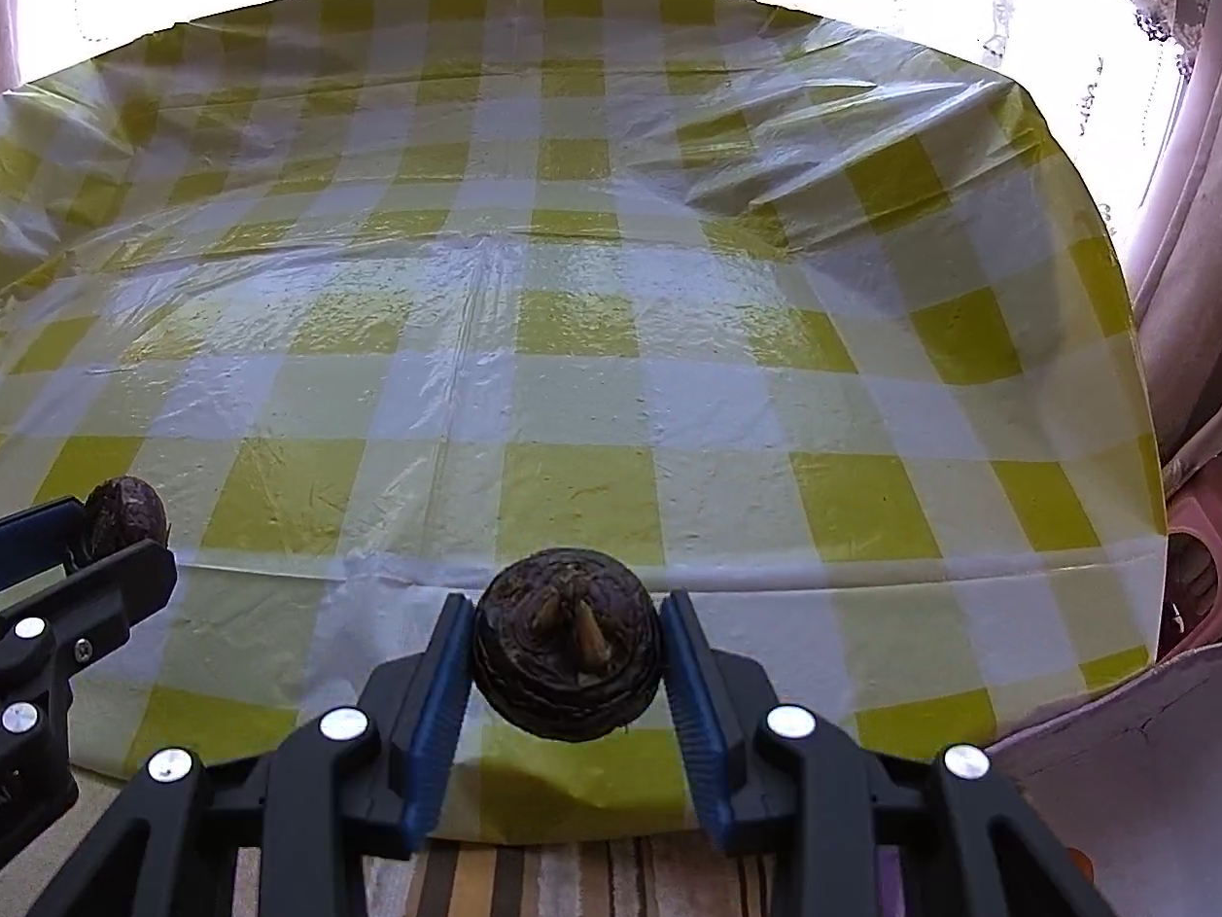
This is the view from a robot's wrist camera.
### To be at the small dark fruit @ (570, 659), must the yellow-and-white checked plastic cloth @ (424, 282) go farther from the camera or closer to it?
closer

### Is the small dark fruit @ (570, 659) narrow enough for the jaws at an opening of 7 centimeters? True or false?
true

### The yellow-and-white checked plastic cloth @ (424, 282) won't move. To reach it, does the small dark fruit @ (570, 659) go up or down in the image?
up

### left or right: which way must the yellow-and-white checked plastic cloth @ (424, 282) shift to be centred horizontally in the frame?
right

